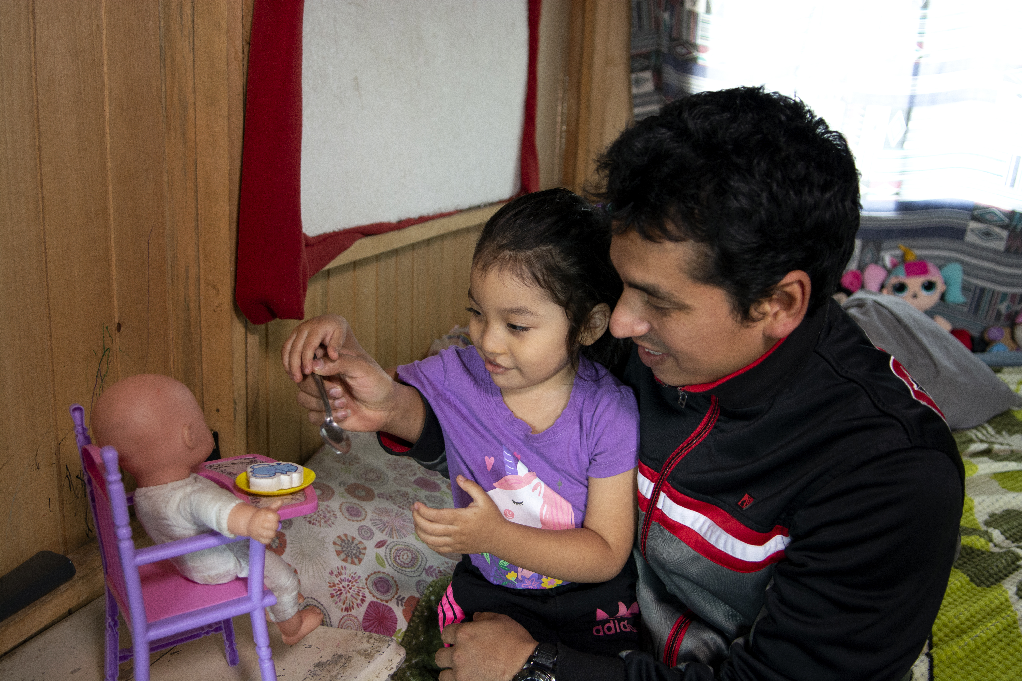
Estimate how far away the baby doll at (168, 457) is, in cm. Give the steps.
Edge pixels: (108, 388), (310, 632)
Actual size ≈ 39.6 cm
Apparent size = sqrt((310 - 108)^2 + (632 - 388)^2) = 317 px
Focal length ≈ 710 px
Distance from the camera = focal length * actual size / apparent size = 710 * 39.6 / 317 = 88.7 cm
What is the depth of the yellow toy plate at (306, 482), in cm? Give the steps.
Edge pixels: (235, 484), (315, 478)
Actual size ≈ 11.2 cm
Apparent size = sqrt((315 - 235)^2 + (484 - 478)^2) = 80 px
Distance from the camera = focal length * actual size / apparent size = 710 * 11.2 / 80 = 99.4 cm
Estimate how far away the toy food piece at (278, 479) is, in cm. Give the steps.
Edge pixels: (248, 479), (303, 475)
Actual size ≈ 7.6 cm
Apparent size = sqrt((303 - 248)^2 + (479 - 475)^2) = 55 px
Distance from the camera = focal length * actual size / apparent size = 710 * 7.6 / 55 = 98.1 cm
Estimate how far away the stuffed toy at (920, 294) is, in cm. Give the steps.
Edge pixels: (880, 291), (960, 291)
Actual size ≈ 33.9 cm
Apparent size = 960 - 880 = 80 px
Distance from the camera = focal length * actual size / apparent size = 710 * 33.9 / 80 = 300.9 cm
